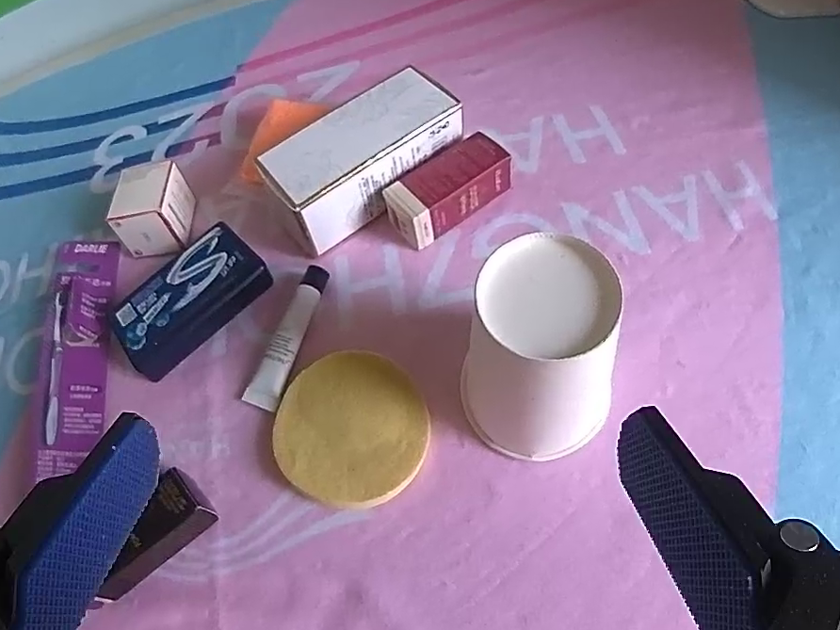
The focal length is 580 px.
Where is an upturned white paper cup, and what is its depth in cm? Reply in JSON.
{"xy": [545, 347], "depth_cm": 18.5}
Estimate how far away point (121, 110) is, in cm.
45.6
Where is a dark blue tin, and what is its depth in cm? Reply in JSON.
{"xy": [192, 297], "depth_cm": 30.3}
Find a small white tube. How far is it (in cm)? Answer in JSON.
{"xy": [288, 336], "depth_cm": 29.1}
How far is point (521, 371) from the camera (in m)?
0.19
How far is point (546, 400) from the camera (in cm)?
20.2
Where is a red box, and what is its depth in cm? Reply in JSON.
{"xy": [448, 189], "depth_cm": 30.3}
